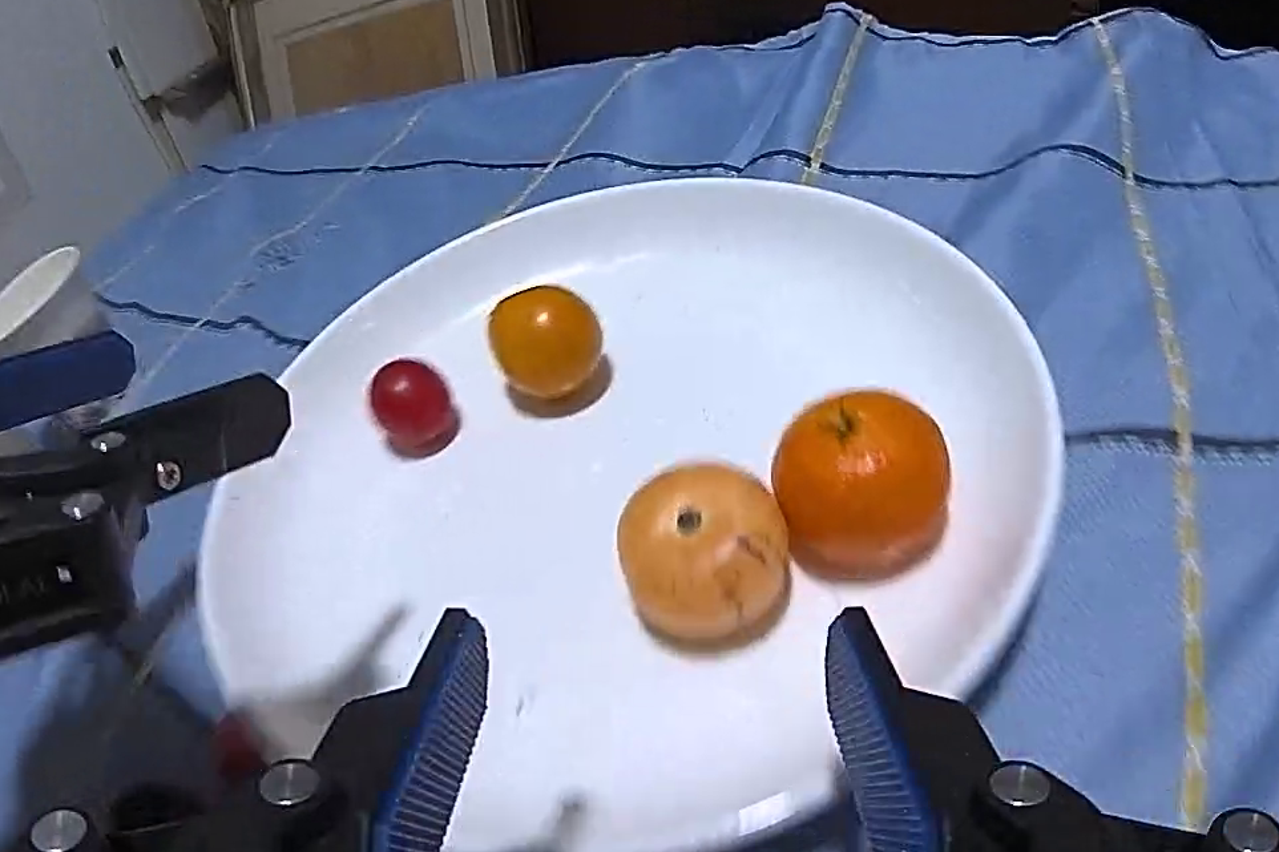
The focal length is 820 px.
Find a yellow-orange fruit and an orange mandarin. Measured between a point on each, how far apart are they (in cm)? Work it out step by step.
Yellow-orange fruit: at (540, 342), depth ≈ 25.8 cm
Orange mandarin: at (860, 499), depth ≈ 18.8 cm
Difference across the image ≈ 9.6 cm
Depth difference = 25.8 - 18.8 = 7.0 cm
Distance = √(difference across the image² + depth difference²) = √(9.6² + 7.0²) = 11.9 cm
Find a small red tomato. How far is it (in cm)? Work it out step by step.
Pixel: (412, 406)
Edges: (389, 361), (434, 452)
Apparent size = √((434 - 389)² + (452 - 361)²) = 102 px
Real size ≈ 3.5 cm
Depth = focal length × real size / apparent size = 820 × 3.5 / 102 = 28.1 cm
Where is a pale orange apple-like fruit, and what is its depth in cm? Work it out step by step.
Pixel: (703, 556)
Edges: (689, 466), (719, 648)
Apparent size = √((719 - 689)² + (648 - 466)²) = 184 px
Real size ≈ 4.5 cm
Depth = focal length × real size / apparent size = 820 × 4.5 / 184 = 20.1 cm
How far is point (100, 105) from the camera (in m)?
1.147
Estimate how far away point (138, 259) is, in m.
0.498
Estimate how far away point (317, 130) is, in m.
0.591
